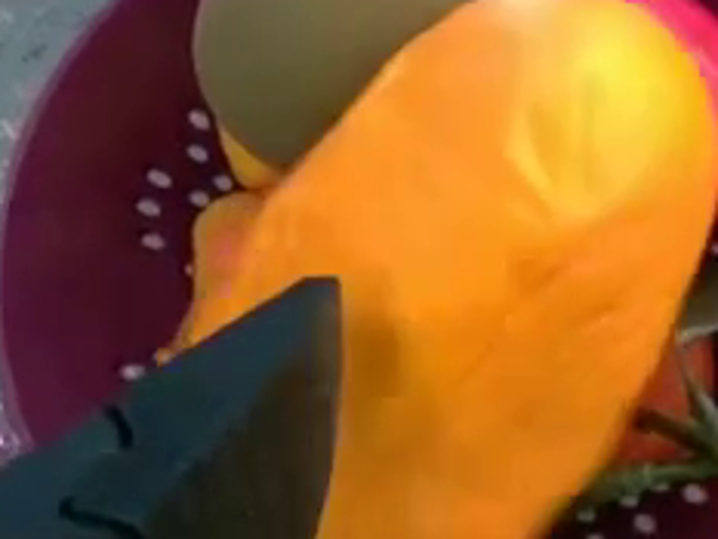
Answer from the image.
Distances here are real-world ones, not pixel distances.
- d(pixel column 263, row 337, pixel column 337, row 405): 0.02 m
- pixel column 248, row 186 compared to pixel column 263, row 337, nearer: pixel column 263, row 337
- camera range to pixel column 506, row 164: 0.11 m
